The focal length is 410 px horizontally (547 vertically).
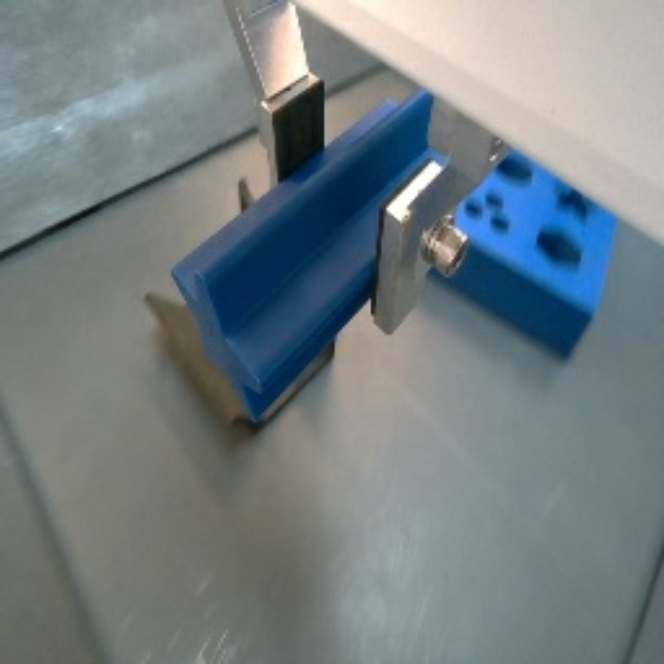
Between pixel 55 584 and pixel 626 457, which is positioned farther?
pixel 626 457

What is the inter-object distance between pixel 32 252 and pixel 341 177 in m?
0.391

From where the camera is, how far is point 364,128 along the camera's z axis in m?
0.149

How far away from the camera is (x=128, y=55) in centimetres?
44.9

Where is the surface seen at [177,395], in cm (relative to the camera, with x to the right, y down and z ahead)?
(-11.9, 3.9, 32.7)

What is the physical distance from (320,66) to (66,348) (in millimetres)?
441

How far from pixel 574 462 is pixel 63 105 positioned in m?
0.542

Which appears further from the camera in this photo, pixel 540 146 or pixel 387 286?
pixel 387 286

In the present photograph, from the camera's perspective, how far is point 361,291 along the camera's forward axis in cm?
12.9

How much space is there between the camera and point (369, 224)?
0.464 ft

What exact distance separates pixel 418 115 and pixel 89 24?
0.440 m

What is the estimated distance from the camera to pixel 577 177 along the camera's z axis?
63mm

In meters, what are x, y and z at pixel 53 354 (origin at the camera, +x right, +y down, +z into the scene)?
(-0.229, 0.014, 0.339)

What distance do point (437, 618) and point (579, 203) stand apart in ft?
1.136

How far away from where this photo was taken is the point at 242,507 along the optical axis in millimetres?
286

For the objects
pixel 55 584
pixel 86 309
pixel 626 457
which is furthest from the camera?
pixel 86 309

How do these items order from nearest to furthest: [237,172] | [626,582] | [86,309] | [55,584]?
1. [55,584]
2. [626,582]
3. [86,309]
4. [237,172]

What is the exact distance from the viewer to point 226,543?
0.895ft

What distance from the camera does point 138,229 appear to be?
0.423 metres

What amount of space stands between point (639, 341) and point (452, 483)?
0.241 m

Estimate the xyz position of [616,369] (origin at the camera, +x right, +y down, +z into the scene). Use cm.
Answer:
(27.0, 2.6, 37.1)

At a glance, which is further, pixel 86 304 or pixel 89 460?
pixel 86 304

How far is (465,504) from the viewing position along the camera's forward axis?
29.7cm
